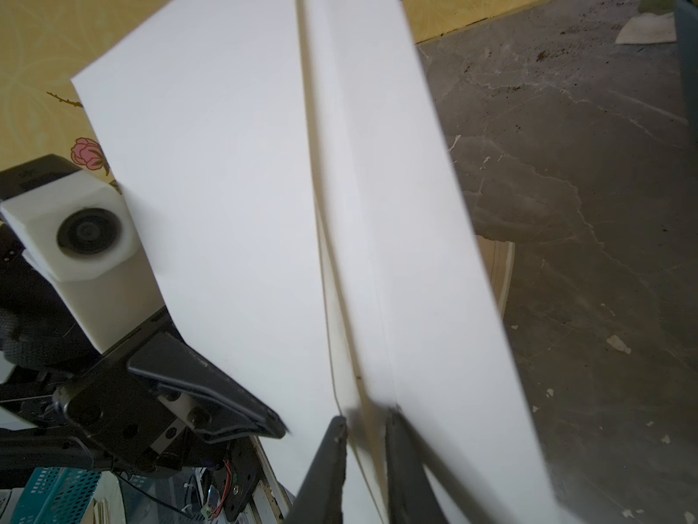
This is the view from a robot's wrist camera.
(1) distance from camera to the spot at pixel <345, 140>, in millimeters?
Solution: 61 mm
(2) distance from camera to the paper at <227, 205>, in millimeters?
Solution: 92 mm
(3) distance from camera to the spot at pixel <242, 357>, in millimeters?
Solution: 120 mm
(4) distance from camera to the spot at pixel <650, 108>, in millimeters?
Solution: 264 mm
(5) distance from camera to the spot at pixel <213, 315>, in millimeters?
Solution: 119 mm
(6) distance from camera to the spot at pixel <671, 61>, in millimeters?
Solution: 269 mm
